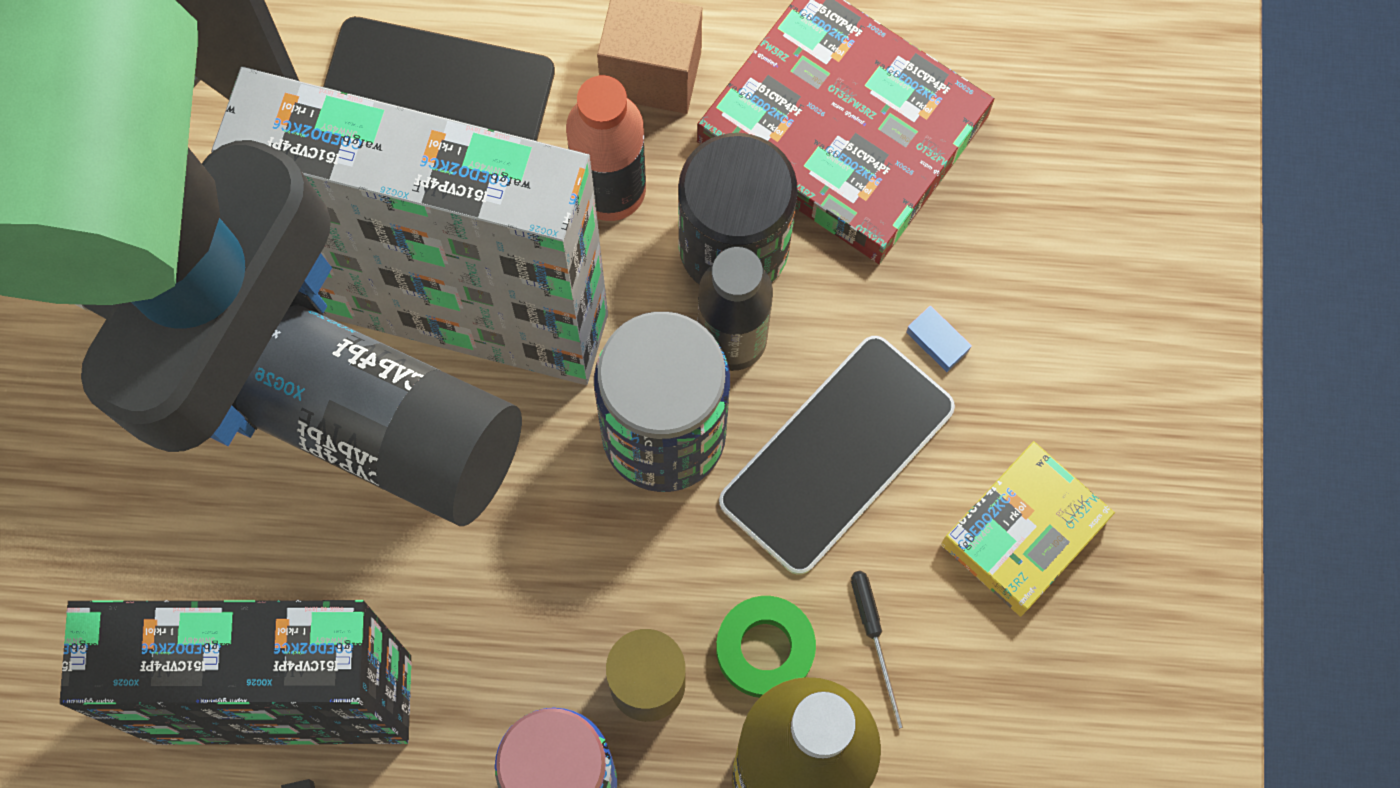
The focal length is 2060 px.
Q1. Find the distance between point (1020, 538) and the camera. Tell me briefly.
A1. 1.30 meters.

Q2. Between the bottle at (379, 415) and point (654, 327), which is at greater depth? Answer in a sentence.
A2. Point (654, 327) is farther.

Q3. For this image, determine the depth of the box at (1027, 528). Answer in a sentence.
A3. The camera is 1.30 meters from the box at (1027, 528).

Q4. depth check: point (333, 206) beyond the phone at (836, 454)? Answer yes or no.
A4. No

Q5. Which of point (839, 256) or point (275, 236) is the shorter distance from the camera? Tell me briefly.
A5. Point (275, 236), by the look of it.

Q6. Measure the straight-line distance from the bottle at (379, 415) to point (969, 540). Tell me briefly.
A6. approx 0.50 meters

Q7. How far away does point (969, 540) sit from the point where this was shot? Tell me briefly.
A7. Close to 1.30 meters.

